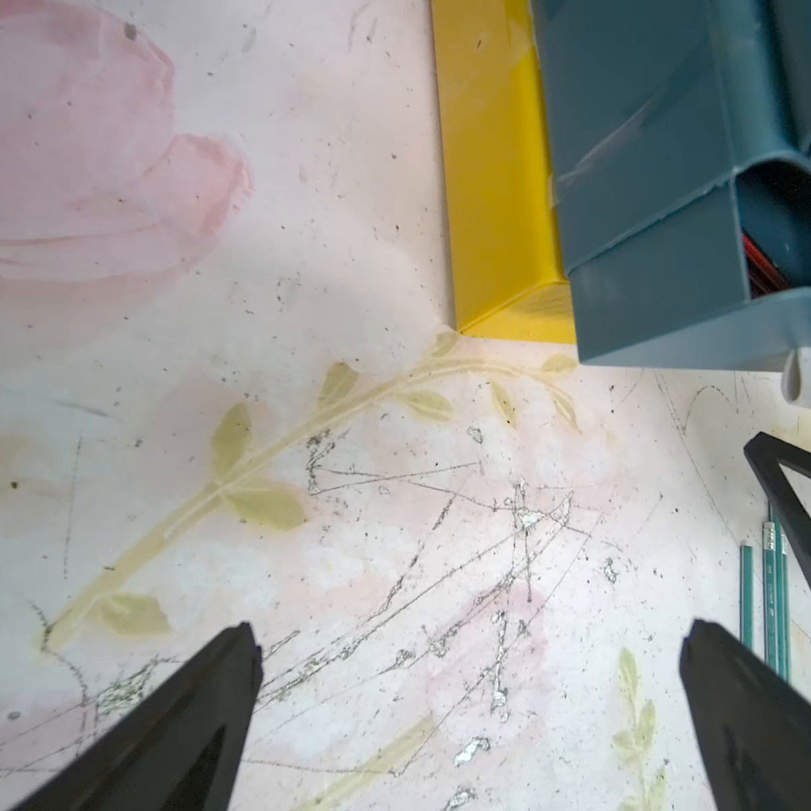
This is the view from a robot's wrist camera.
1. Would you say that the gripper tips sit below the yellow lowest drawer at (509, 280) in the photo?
yes
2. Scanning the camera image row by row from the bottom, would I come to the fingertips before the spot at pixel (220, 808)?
no
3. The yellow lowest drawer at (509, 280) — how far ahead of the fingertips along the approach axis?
roughly 4.9in
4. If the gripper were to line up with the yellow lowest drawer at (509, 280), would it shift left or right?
right
